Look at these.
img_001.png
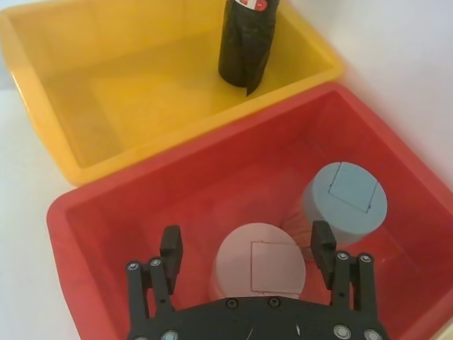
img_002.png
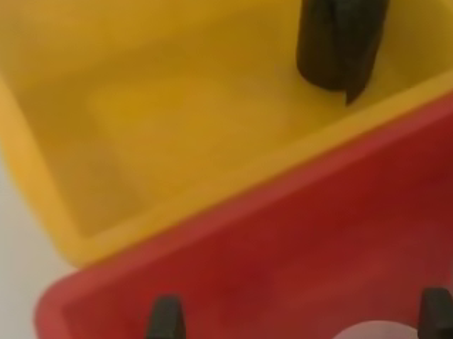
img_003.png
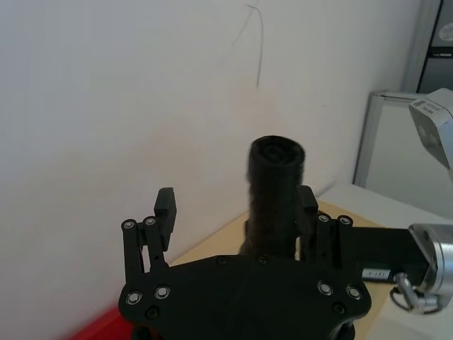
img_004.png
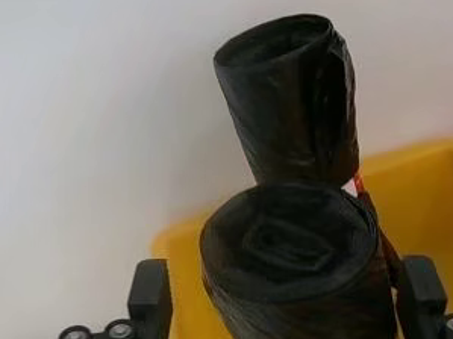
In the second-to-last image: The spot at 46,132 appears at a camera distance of 258 mm.
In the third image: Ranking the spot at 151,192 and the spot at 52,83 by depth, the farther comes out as the spot at 151,192.
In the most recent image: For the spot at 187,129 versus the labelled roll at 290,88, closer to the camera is the labelled roll at 290,88.
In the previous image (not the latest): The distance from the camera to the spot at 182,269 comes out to 115 mm.
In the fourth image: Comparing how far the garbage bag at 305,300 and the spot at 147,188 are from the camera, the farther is the spot at 147,188.
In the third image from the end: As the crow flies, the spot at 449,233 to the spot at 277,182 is 114 mm.
